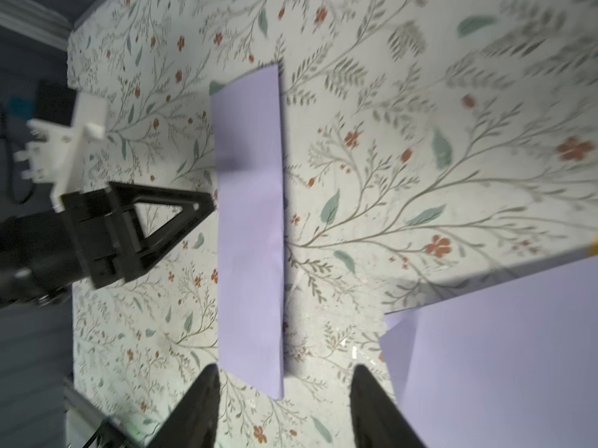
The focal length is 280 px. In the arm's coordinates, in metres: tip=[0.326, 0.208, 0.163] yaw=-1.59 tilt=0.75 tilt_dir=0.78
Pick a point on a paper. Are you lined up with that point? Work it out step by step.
Paper: pixel (246, 105)
Where the gripper would land if lowered straight down: (396, 296)
Offset right in the image ≈ -0.157 m
Offset up in the image ≈ 0.179 m
Image right, in the arm's axes = (cos(yaw), sin(yaw)) = (cos(-1.59), sin(-1.59)) = (-0.019, -1.000)
Image up, in the arm's axes = (-sin(yaw), cos(yaw)) = (1.000, -0.019)
Move = offset right × image right + offset up × image up = -0.157 × (-0.019, -1.000) + 0.179 × (1.000, -0.019) = (0.182, 0.154) m
Target = tip + move = (0.326, 0.208) + (0.182, 0.154) = (0.508, 0.362) m
Length of the move = √(0.182² + 0.154²) = 0.238 m
Lined up (within 0.02 m)? 0.238 ≥ 0.02, so no
